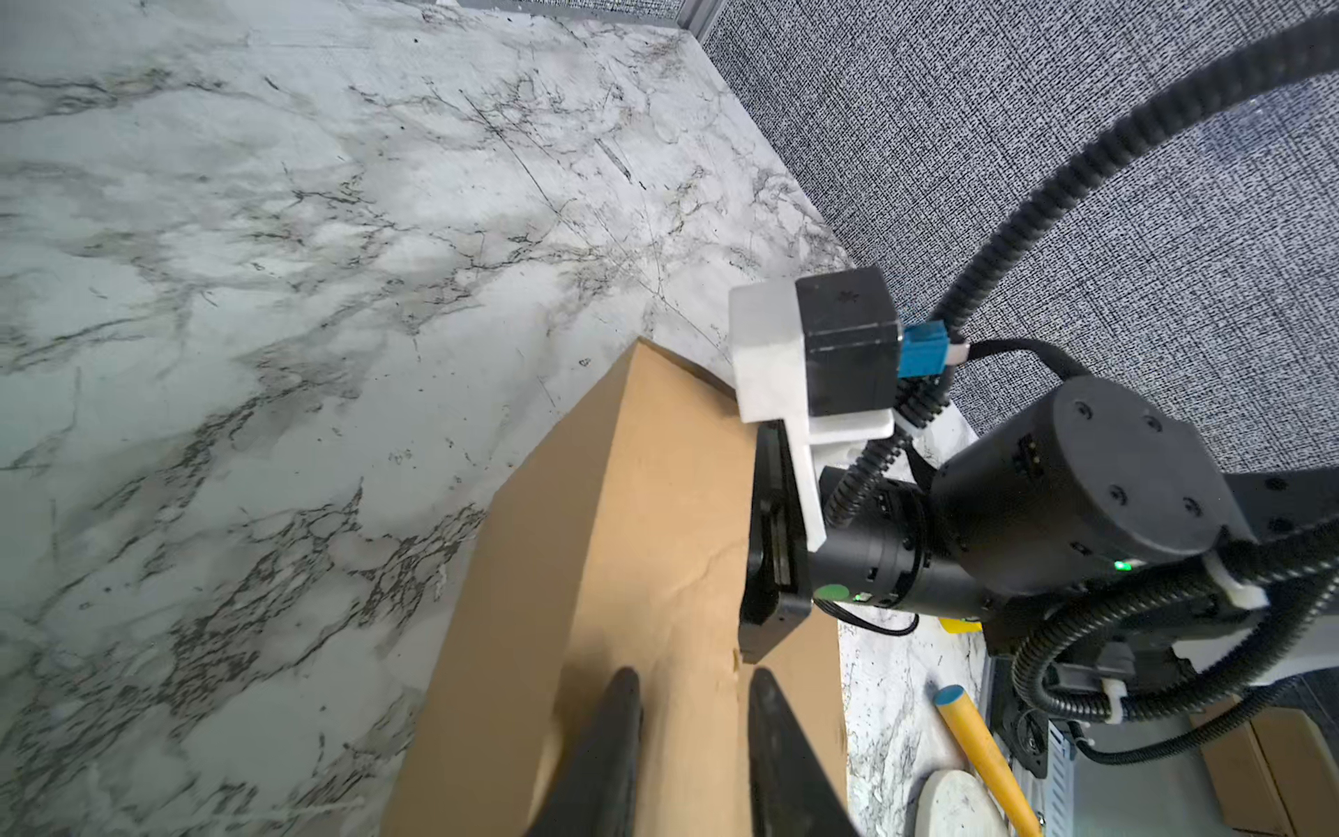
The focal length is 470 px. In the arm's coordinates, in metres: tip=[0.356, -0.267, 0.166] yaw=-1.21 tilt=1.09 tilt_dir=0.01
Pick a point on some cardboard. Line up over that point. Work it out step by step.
Cardboard: at (607, 568)
Spot straight below the gripper: (676, 701)
Gap right in the picture ≈ -0.017 m
Gap up in the picture ≈ 0.023 m
Picture right, in the arm's axes = (cos(yaw), sin(yaw)) = (cos(-1.21), sin(-1.21)) = (0.353, -0.936)
Picture up, in the arm's axes = (-sin(yaw), cos(yaw)) = (0.936, 0.353)
Move = gap right × picture right + gap up × picture up = -0.017 × (0.353, -0.936) + 0.023 × (0.936, 0.353) = (0.016, 0.024) m
Target = tip + move = (0.356, -0.267) + (0.016, 0.024) = (0.372, -0.243) m
Distance to move = √(0.016² + 0.024²) = 0.029 m
Lined up already (within 0.02 m)? 0.029 ≥ 0.02, so no
